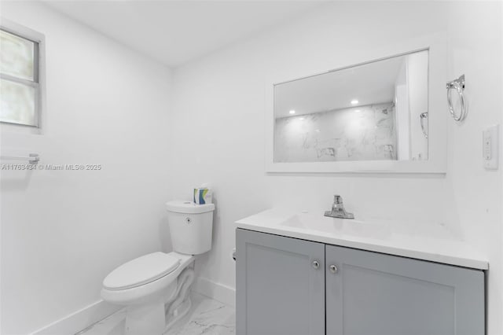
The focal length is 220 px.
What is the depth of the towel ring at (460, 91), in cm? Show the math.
Endpoints: (456, 78), (458, 122)
Physical size ≈ 17.1 cm
Apparent size = √((458 − 456)² + (122 − 78)²) = 44 px
Distance = focal length × physical size ÷ apparent size = 220 × 17.1 ÷ 44 = 85.5 cm
